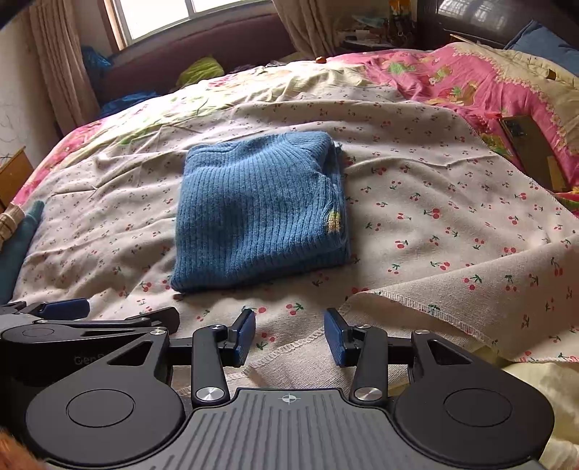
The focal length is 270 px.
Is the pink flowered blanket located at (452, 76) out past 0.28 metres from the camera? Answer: yes
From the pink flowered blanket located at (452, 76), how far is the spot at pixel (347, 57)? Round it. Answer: Best guess: 0.57 metres.
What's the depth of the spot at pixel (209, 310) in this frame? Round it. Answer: 0.21 metres or so.
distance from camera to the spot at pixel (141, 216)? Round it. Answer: Around 0.34 metres.
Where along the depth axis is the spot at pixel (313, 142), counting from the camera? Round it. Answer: That's 0.29 metres.
